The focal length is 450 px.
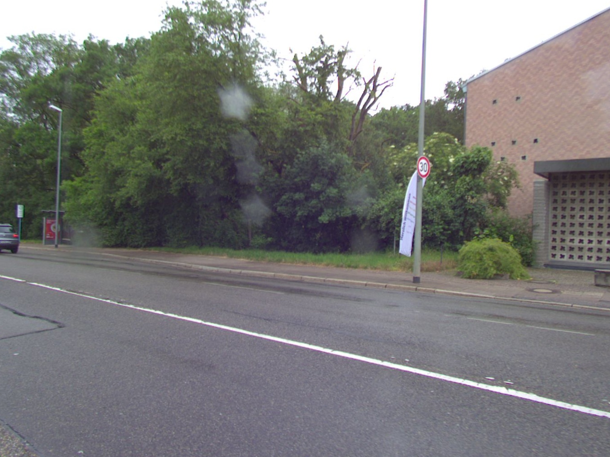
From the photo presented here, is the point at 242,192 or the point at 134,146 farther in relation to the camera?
the point at 134,146

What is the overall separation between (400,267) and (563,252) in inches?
278

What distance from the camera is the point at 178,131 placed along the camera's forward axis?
1952 centimetres

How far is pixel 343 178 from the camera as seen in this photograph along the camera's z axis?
2439cm

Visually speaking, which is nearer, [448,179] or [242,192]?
[448,179]

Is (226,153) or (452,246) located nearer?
(452,246)

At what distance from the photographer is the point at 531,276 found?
1355cm

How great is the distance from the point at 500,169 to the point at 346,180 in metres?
6.85

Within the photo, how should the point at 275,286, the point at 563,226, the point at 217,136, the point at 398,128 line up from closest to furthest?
the point at 275,286
the point at 563,226
the point at 217,136
the point at 398,128

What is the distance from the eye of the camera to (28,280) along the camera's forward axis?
40.6ft

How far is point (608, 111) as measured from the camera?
20.0 meters

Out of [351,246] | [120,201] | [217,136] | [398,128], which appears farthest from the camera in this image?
[398,128]

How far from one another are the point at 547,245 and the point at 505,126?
7.46 meters

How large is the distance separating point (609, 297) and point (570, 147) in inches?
498

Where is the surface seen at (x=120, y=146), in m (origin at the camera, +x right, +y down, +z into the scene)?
(-11.42, -4.93, 27.64)

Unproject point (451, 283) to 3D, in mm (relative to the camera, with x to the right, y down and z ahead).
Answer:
(4153, 1525, 12893)

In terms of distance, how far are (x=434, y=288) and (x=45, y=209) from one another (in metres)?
42.6

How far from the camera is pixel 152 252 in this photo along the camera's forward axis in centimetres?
2933

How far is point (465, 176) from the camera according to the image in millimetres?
18559

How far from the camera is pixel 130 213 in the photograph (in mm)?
30960

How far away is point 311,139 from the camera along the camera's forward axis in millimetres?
21929

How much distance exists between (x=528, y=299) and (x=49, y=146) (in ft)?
137

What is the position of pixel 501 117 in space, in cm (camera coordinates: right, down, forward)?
(982, -540, 2263)
